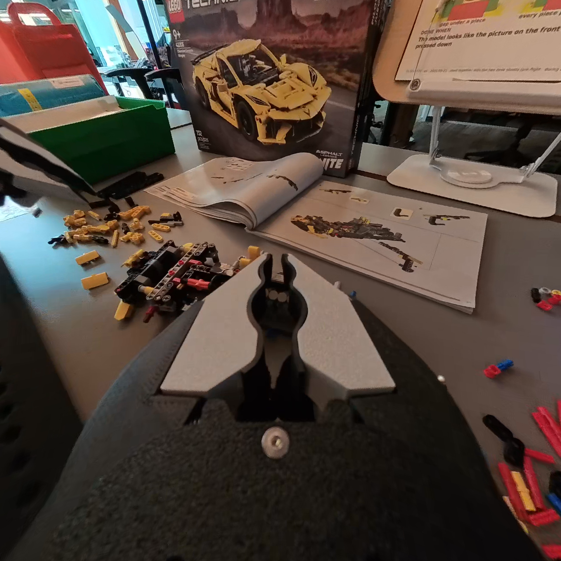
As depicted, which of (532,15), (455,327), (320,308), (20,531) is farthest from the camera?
(532,15)

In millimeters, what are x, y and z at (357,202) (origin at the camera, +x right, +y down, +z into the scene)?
(119, -121, 365)

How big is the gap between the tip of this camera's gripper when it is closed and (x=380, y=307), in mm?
130

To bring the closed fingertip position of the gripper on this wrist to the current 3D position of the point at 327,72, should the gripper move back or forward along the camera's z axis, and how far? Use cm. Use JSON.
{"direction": "forward", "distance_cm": 19.6}

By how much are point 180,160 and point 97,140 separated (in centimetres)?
15.2

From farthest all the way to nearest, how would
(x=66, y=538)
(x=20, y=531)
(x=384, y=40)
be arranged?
(x=384, y=40), (x=20, y=531), (x=66, y=538)

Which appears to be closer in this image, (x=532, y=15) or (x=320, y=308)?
(x=320, y=308)

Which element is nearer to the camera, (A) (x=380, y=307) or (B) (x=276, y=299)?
(B) (x=276, y=299)

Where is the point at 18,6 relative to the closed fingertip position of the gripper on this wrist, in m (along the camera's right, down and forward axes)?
(-0.953, -0.982, 0.705)

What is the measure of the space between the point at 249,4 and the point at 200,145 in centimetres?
27.9

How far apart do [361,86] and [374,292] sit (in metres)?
0.31

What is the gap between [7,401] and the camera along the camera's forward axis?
0.533ft

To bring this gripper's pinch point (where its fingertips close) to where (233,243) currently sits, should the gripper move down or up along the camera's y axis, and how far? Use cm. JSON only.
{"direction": "up", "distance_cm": 3.4}

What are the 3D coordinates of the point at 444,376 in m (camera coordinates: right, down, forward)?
(0.124, 0.073, 0.179)

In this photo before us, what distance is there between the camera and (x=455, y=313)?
21.8 centimetres

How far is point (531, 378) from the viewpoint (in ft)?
0.57

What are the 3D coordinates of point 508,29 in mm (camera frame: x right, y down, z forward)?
(244, -268, 252)

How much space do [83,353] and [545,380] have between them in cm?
37.1

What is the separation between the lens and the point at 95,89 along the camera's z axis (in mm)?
966

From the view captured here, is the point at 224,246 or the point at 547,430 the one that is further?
the point at 224,246

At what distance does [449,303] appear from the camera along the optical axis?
221mm

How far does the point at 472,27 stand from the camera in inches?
10.56

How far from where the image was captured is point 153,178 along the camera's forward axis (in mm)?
466

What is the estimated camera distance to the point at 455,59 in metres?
0.28

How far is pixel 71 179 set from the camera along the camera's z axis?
29.9cm

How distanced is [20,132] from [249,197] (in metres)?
0.28

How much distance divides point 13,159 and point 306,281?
1.186ft
